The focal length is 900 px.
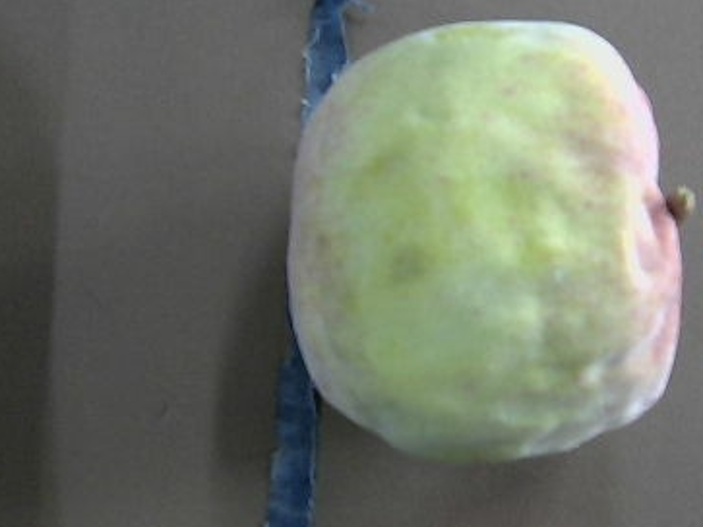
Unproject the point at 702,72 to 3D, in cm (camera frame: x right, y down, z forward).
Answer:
(7.9, -4.3, 19.8)

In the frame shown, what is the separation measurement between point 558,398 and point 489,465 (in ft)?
0.213

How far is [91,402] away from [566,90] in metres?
0.121

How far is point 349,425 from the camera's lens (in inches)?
7.65

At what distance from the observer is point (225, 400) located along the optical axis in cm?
19.6

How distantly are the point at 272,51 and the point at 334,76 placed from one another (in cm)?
1.5

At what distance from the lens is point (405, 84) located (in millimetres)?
138

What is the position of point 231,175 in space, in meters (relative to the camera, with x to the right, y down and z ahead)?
(-0.026, -0.019, 0.199)

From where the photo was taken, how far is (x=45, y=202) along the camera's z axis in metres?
0.199

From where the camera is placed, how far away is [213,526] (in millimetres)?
194

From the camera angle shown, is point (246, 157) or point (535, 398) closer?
point (535, 398)

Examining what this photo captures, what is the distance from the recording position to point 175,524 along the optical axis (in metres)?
0.194

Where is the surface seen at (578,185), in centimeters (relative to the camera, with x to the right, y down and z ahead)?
(3.4, -1.2, 13.1)

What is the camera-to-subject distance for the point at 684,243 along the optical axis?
0.196 metres

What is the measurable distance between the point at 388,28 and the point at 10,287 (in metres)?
0.099

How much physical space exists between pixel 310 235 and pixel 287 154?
6.2cm

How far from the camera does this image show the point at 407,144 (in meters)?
0.133

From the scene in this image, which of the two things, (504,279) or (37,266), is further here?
(37,266)

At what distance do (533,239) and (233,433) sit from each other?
93 millimetres

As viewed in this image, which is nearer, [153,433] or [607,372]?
[607,372]

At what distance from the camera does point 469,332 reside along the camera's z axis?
12.9 cm
